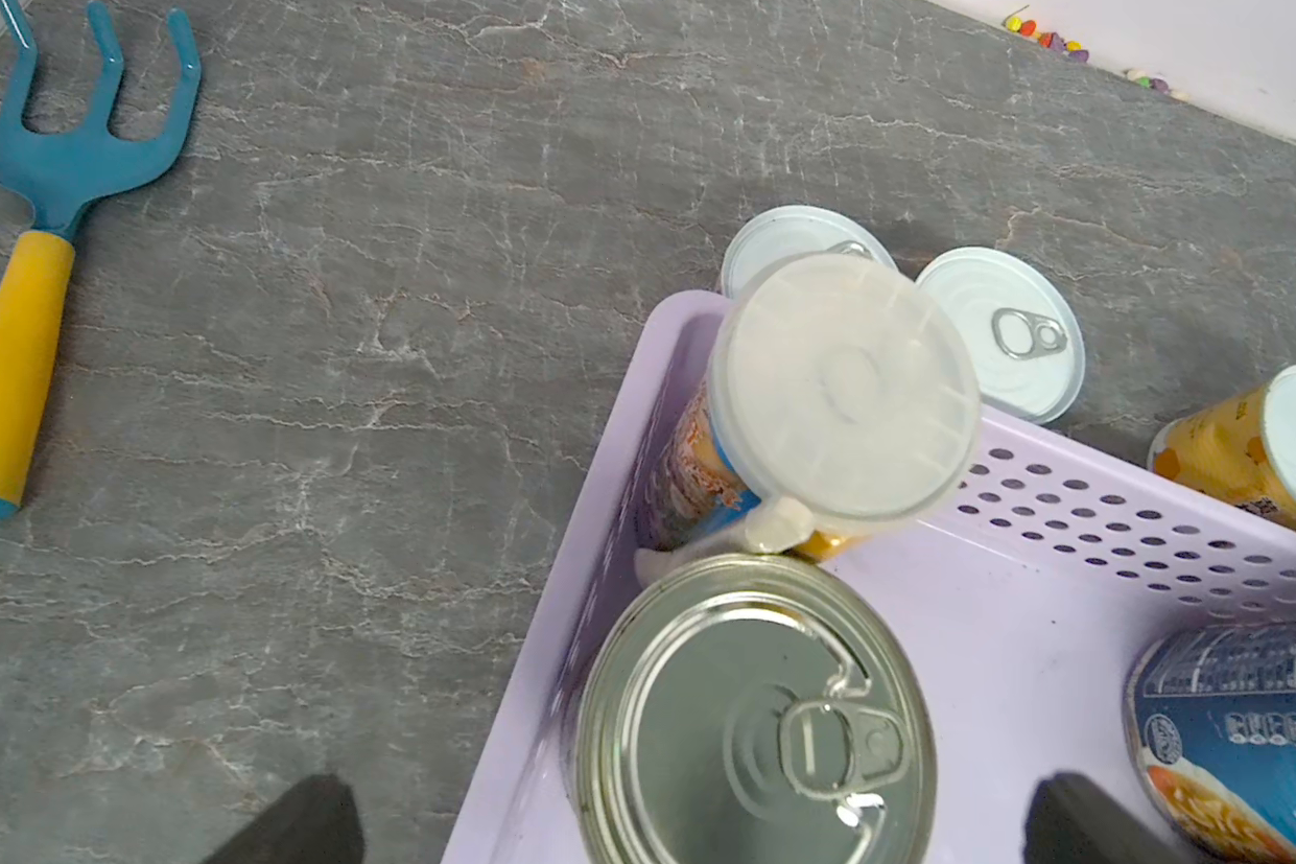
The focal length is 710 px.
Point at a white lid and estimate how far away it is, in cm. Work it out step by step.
Location: (1009, 309)
Edge pixels: (965, 247), (1062, 412)
Size in pixels = √((1062 − 965)² + (412 − 247)²) = 191 px
True size ≈ 7.3 cm
Depth = focal length × true size ÷ size in pixels = 710 × 7.3 ÷ 191 = 27.1 cm
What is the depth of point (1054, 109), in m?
0.426
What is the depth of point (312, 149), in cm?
32.4
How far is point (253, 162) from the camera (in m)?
0.316
